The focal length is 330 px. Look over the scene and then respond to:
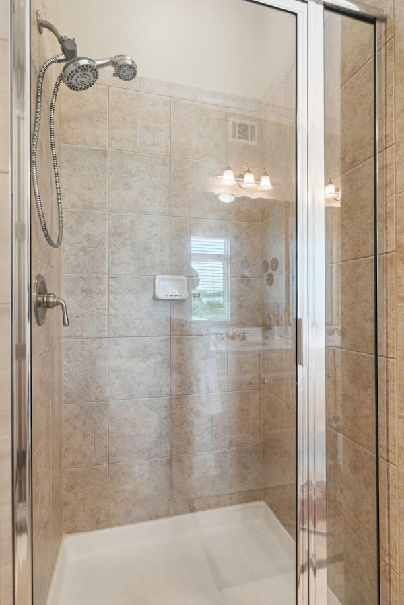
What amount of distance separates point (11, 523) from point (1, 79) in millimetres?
910

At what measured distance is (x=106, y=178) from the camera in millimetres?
1053

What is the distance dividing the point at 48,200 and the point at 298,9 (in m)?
0.89

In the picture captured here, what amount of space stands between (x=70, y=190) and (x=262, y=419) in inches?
37.8

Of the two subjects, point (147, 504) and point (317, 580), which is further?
point (147, 504)

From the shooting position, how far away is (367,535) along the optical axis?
97 cm

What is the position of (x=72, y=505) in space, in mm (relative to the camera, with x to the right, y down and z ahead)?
(-428, 670, 1074)

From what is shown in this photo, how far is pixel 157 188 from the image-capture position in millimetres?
1081

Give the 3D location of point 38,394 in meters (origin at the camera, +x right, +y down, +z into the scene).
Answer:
(-0.41, 0.23, 0.81)

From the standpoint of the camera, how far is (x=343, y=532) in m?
0.95

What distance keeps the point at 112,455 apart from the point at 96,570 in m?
0.34

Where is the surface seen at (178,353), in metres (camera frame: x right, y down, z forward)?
(-0.08, 0.18, 1.12)

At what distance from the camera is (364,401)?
3.22 feet

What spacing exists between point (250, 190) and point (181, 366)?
2.07 feet

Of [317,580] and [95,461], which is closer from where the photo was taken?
[317,580]

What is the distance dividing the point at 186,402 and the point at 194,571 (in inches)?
20.2

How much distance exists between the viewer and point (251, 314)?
1.07 m

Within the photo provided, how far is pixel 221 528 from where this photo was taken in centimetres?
107

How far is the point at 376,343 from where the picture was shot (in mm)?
975

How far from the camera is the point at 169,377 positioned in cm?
112
